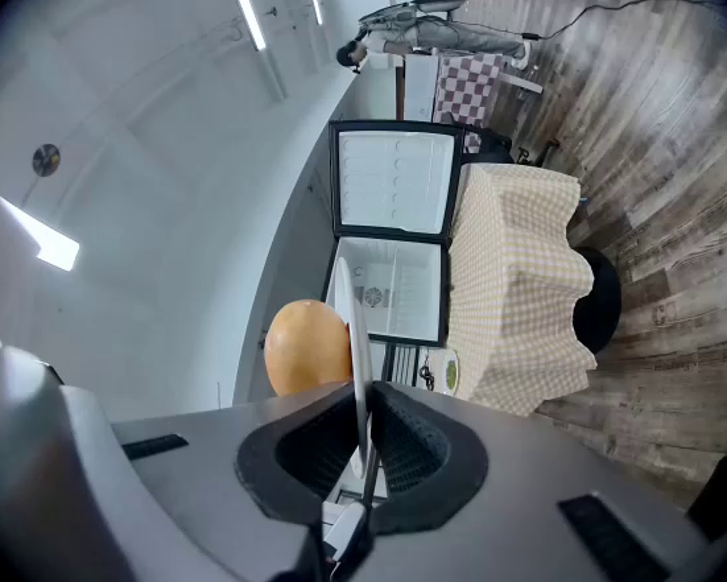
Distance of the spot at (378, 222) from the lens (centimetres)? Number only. 74.4
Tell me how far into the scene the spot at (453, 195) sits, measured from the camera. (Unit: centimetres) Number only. 60.9
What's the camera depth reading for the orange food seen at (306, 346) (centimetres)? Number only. 11.5
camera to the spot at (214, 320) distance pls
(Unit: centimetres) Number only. 166.9
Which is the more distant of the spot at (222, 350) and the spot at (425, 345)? spot at (222, 350)
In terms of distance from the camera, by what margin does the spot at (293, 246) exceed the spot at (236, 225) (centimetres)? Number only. 127.3
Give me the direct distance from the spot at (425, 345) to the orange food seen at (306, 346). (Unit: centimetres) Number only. 63.0
